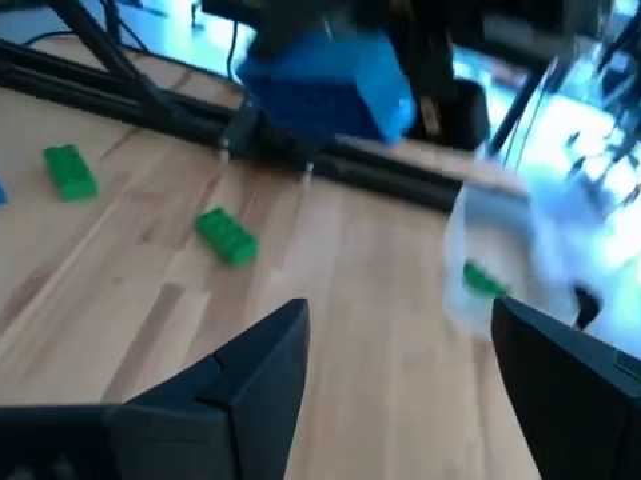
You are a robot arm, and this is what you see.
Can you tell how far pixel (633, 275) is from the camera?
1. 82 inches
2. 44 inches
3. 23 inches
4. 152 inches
1
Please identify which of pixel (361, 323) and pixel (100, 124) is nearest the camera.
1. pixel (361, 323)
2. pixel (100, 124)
1
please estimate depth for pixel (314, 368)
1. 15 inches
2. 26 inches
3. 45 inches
1
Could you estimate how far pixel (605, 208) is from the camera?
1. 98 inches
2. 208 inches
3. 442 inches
1
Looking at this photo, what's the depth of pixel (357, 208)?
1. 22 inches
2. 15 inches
1
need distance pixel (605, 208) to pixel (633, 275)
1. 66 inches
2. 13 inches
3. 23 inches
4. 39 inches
3
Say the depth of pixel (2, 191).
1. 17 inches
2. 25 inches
1
